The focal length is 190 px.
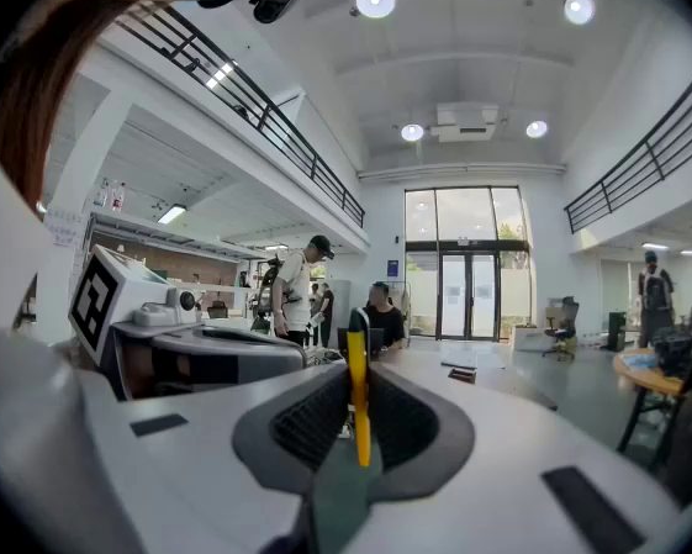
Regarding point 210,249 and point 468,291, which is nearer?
point 210,249

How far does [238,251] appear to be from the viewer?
1.98 metres

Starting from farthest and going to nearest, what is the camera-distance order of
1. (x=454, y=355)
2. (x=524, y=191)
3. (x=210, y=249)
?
(x=524, y=191)
(x=210, y=249)
(x=454, y=355)

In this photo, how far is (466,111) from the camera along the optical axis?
104.70 inches

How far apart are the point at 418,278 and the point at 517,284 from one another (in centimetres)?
270.0

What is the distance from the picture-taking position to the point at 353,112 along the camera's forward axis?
11.644 feet

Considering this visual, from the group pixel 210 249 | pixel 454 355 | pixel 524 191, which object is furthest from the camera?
pixel 524 191

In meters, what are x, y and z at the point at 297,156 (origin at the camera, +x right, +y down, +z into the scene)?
(-0.812, -1.956, 2.670)

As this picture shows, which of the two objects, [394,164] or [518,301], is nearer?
[518,301]

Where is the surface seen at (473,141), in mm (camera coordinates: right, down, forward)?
(3531, -3836, 3808)

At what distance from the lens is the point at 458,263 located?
4.36 metres

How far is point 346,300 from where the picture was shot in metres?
5.02

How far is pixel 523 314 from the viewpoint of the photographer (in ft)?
11.74

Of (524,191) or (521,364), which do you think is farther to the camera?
(524,191)

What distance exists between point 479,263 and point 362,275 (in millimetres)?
3188

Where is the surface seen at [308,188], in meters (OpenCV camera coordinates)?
(-0.560, -1.304, 2.565)

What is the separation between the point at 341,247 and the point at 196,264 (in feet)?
15.21

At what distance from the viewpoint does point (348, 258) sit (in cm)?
529.1

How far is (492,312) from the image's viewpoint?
3.95 m

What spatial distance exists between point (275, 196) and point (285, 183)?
8.67 inches

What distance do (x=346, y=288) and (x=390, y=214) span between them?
2.40 metres

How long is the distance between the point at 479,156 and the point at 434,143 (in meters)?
1.29

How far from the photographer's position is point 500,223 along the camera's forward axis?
3.98 meters
